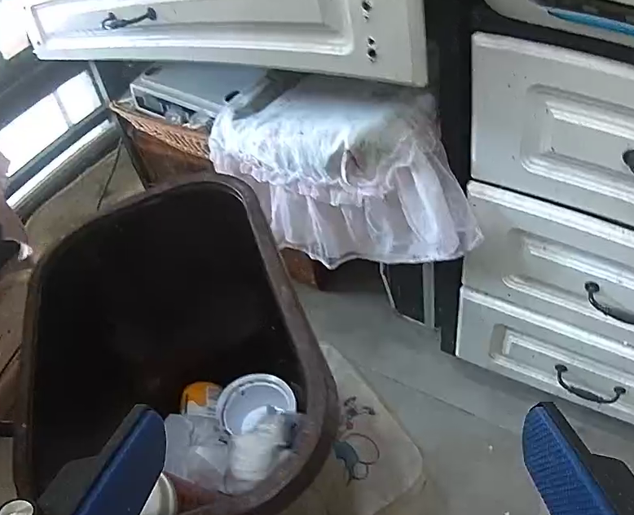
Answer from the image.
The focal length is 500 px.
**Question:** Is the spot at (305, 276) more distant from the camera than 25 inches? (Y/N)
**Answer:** Y

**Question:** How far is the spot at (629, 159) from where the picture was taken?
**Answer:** 15.3 inches

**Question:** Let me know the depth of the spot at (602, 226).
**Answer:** 18.0 inches

